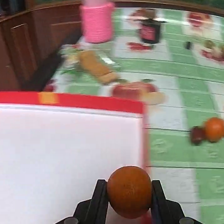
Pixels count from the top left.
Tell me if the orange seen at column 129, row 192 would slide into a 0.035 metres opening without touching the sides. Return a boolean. True
